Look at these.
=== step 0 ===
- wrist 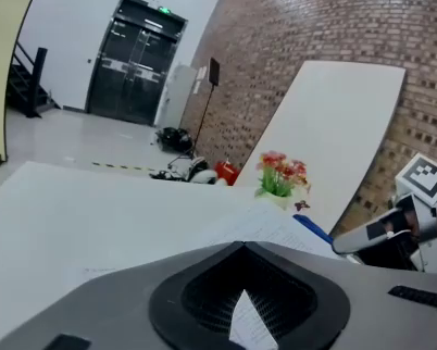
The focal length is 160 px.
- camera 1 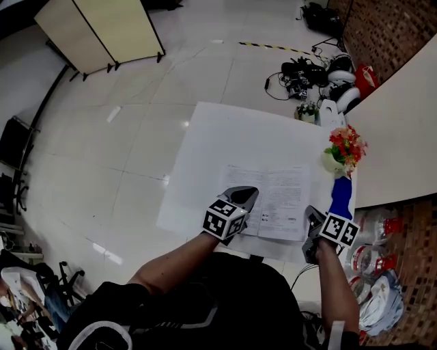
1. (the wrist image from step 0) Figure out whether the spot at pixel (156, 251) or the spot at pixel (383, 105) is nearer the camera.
The spot at pixel (156, 251)
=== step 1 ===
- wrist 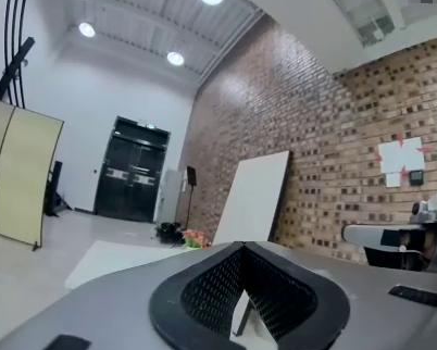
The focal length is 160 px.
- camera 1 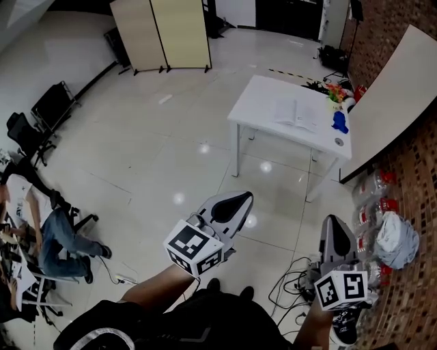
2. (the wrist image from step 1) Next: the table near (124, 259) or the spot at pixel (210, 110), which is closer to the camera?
The table near (124, 259)
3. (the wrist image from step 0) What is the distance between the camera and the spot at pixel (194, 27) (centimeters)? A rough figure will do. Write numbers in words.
Three hundred seventy-two centimetres
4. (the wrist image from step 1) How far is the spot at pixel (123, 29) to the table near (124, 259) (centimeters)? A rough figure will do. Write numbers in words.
Six hundred ninety-two centimetres
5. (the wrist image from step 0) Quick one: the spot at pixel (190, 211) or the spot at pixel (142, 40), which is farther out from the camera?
The spot at pixel (142, 40)
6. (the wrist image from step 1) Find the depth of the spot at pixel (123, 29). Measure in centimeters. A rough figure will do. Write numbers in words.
Four hundred twelve centimetres
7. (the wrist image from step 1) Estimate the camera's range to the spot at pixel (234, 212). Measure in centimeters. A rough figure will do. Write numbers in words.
One hundred ninety-four centimetres
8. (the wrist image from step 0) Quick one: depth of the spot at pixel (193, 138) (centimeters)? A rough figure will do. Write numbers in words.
Three hundred thirty centimetres
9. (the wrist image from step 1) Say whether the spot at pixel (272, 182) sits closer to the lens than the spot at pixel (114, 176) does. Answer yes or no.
Yes
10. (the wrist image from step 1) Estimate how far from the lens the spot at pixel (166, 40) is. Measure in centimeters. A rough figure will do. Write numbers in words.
Four hundred sixty-five centimetres
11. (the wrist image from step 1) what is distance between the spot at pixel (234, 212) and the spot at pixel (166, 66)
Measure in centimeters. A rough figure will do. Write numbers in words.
Six hundred thirty centimetres
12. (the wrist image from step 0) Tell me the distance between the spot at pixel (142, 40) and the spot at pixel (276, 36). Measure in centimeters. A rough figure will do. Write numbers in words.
Three hundred eighty-three centimetres
